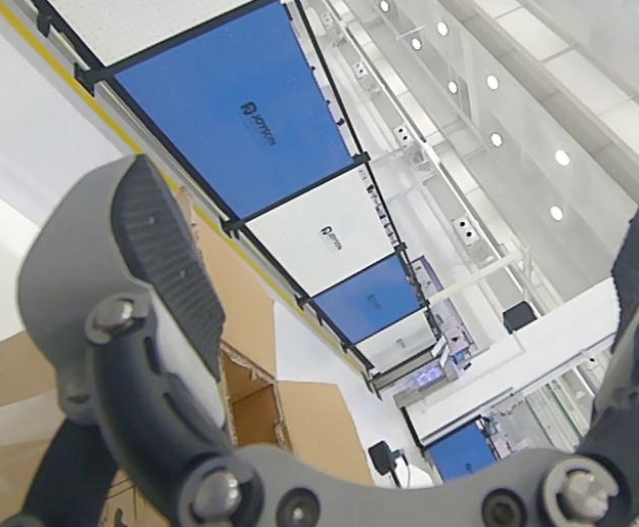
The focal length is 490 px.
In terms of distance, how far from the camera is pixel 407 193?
22.416 ft

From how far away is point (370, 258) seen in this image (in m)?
4.05

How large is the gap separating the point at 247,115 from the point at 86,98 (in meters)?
0.81

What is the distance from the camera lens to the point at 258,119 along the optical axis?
111.82 inches

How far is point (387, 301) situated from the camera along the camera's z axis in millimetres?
4593

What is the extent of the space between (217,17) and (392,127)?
16.106 feet

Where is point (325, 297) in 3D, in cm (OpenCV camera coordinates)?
(6.0, 27.4, 426.1)

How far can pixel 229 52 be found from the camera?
249.1 centimetres

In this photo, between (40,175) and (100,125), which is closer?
(40,175)

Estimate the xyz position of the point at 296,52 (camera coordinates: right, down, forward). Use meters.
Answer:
(-0.139, -1.152, 2.589)

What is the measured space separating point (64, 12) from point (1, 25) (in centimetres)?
29.4

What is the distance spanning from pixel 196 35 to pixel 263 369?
2.18m

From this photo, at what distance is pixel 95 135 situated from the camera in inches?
91.28

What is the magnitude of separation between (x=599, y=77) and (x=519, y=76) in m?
1.05

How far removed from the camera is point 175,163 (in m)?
2.89

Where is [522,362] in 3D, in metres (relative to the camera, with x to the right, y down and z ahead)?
(2.175, 1.082, 5.249)

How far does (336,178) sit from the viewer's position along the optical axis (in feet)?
10.92

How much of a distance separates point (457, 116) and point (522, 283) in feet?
8.88

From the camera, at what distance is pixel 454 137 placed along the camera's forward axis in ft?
23.16
